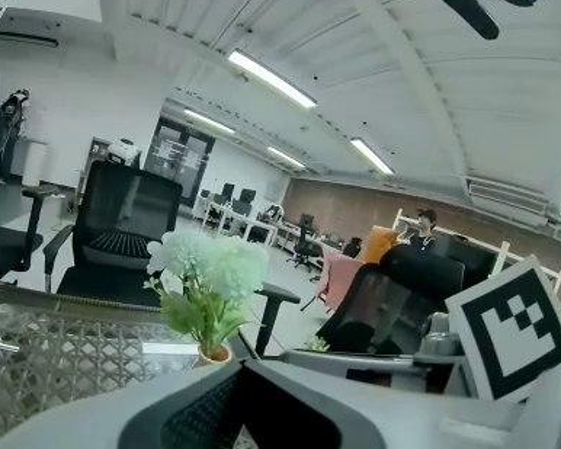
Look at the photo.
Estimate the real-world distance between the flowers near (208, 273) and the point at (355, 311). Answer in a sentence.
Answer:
In the real scene, the flowers near (208, 273) and the point at (355, 311) are separated by 0.84 metres, point to point.
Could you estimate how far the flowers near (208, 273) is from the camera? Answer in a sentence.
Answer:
The photo places the flowers near (208, 273) at a depth of 0.21 metres.
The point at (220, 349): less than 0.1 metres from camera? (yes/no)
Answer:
no
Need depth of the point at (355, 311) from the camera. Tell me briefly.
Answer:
The depth of the point at (355, 311) is 0.88 metres.
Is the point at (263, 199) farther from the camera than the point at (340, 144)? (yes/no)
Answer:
yes
